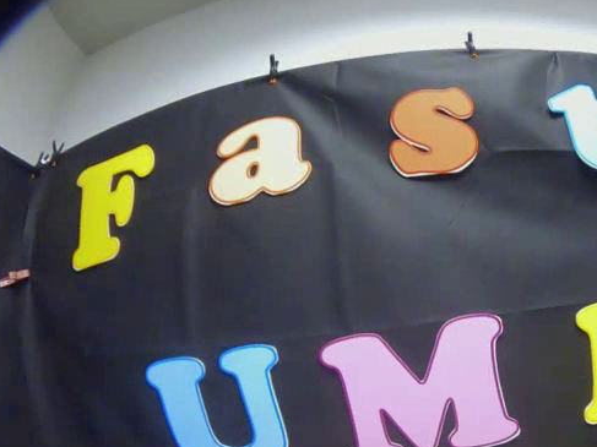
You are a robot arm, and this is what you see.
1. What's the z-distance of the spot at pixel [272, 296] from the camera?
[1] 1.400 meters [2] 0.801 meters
2
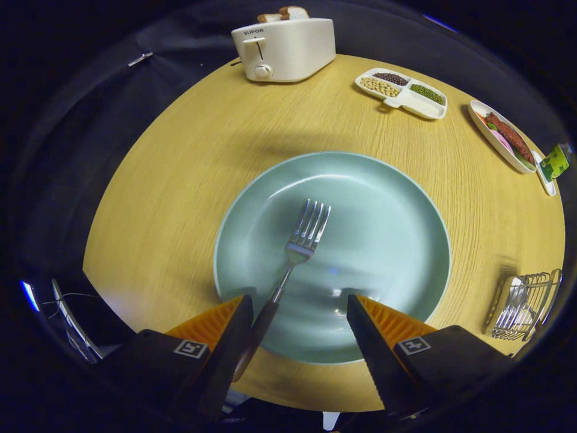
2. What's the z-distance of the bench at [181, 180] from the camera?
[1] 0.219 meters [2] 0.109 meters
1
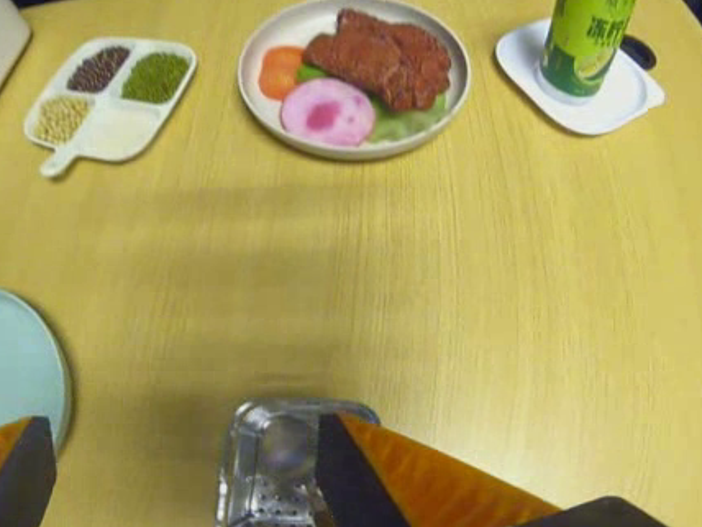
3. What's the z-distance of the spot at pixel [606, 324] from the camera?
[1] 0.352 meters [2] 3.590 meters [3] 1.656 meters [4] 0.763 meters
1
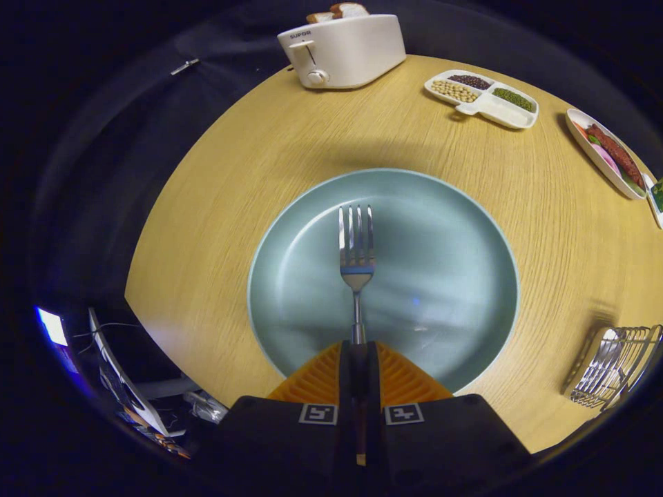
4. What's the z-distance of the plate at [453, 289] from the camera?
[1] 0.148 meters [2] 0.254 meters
1
